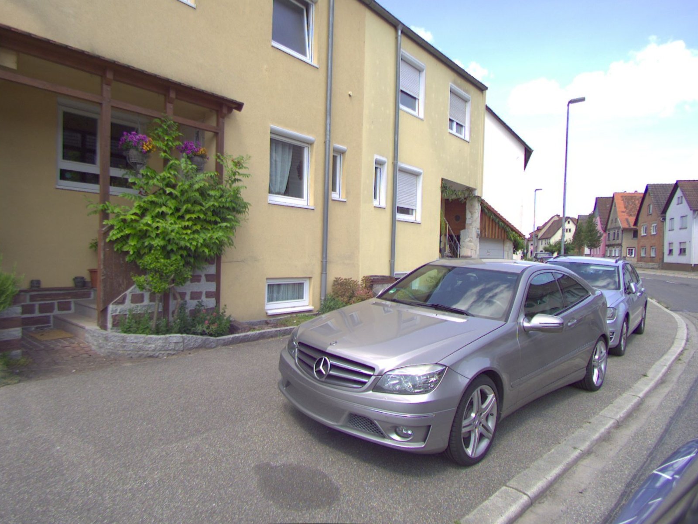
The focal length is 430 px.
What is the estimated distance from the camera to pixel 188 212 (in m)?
5.94

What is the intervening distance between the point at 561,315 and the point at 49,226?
6855mm

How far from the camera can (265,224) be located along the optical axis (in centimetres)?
766

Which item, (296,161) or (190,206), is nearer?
(190,206)

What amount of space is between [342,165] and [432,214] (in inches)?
158

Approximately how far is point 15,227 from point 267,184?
385 cm

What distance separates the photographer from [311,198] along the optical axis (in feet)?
28.5

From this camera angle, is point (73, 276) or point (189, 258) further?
point (73, 276)

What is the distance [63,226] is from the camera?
635cm

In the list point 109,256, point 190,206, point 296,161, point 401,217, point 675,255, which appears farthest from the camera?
point 675,255

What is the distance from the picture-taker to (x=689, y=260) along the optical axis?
48.1 meters

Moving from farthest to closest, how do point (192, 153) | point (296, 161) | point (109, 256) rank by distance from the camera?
1. point (296, 161)
2. point (192, 153)
3. point (109, 256)

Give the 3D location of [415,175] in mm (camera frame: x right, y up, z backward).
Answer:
(1791, 2271, -11907)

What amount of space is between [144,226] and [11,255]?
7.35 feet

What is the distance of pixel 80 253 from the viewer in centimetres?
654

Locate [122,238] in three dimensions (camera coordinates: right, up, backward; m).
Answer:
(-2.98, 0.30, -5.50)

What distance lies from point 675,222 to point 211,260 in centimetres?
6095

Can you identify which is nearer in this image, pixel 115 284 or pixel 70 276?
pixel 115 284

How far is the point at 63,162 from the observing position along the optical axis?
642 cm

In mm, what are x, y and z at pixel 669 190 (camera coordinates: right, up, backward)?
(39883, 8593, -56912)

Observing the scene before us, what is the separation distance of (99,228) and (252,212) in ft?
8.67

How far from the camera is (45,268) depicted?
6.17 meters

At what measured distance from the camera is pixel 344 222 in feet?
30.9
